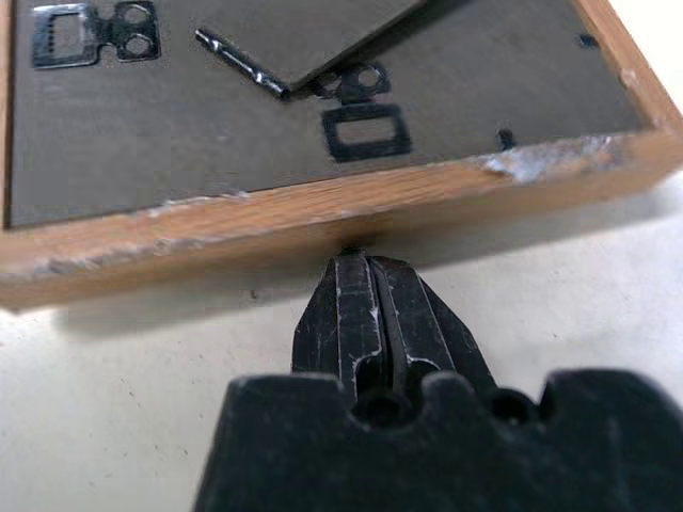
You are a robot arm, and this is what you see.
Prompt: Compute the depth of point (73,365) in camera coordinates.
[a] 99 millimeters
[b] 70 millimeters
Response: a

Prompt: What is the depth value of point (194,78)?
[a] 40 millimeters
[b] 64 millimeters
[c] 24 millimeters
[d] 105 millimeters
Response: d

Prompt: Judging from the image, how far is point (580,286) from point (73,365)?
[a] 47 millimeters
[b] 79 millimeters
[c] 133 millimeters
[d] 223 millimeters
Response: c

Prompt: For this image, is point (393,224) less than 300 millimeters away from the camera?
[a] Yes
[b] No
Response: a

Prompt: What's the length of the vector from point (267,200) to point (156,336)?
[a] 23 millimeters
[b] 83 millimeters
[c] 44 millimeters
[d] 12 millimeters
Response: c

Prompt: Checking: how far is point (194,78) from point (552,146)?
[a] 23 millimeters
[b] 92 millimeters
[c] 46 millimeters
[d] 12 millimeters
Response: b

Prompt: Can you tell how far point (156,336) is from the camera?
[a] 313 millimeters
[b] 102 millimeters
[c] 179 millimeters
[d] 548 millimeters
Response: b

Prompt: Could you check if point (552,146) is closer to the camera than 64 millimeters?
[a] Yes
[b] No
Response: b

